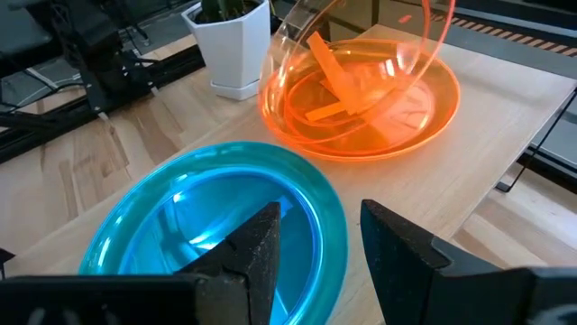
The spot at (498, 228) is at a depth of 31.3 cm.
Relative to the camera, the spot at (371, 292) sits at a depth of 15.5 cm.
Between the spot at (346, 180) and the spot at (86, 128), the one more in the foreground is the spot at (346, 180).
In the comparison between the spot at (453, 85) and the spot at (198, 134), the closer to the camera is the spot at (453, 85).
Seen from the camera, the spot at (100, 254) lies at a depth of 16.6 cm.
